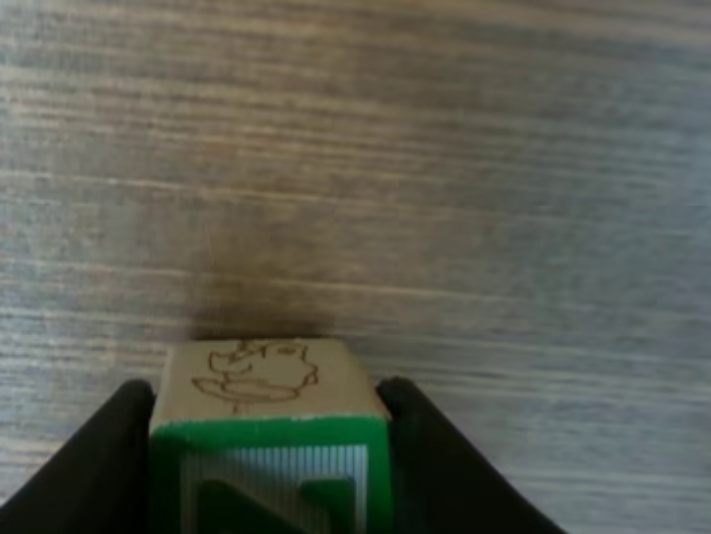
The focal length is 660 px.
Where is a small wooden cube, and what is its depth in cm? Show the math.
Location: (266, 426)
Edges: (150, 441), (387, 441)
Size in pixels = 387 − 150 = 237 px
True size ≈ 2.9 cm
Depth = focal length × true size ÷ size in pixels = 660 × 2.9 ÷ 237 = 8.1 cm
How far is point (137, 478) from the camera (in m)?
0.081
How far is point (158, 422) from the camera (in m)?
0.080
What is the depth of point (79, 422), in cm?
11.4
